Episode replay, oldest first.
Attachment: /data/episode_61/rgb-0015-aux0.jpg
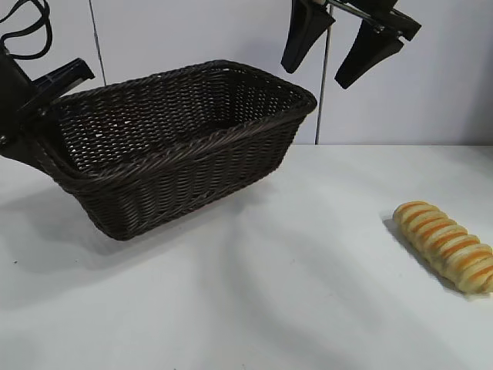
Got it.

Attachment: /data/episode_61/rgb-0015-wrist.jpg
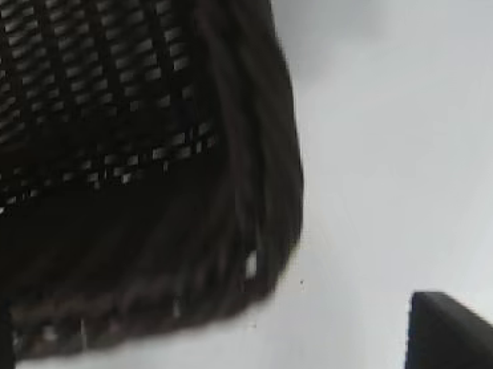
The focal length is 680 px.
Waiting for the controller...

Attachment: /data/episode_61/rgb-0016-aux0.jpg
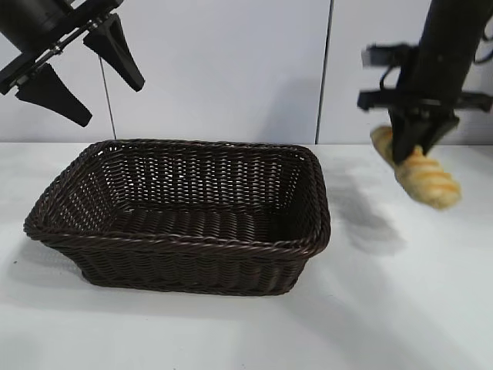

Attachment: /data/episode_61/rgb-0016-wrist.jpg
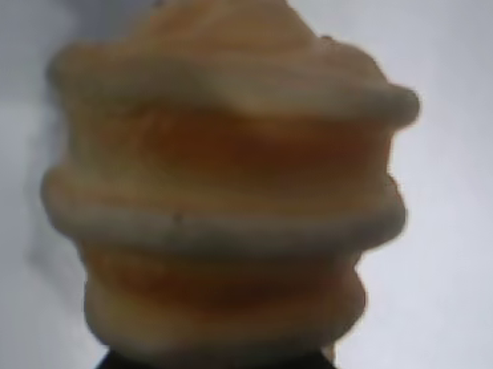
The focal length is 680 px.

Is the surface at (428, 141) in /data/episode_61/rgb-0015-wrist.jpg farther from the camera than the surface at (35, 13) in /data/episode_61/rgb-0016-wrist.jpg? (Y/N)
Y
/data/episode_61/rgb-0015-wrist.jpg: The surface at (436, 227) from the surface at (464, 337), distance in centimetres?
22.6
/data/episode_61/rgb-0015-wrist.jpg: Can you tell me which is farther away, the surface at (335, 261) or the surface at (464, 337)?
surface at (335, 261)
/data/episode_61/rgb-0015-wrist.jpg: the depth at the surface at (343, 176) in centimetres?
33.1
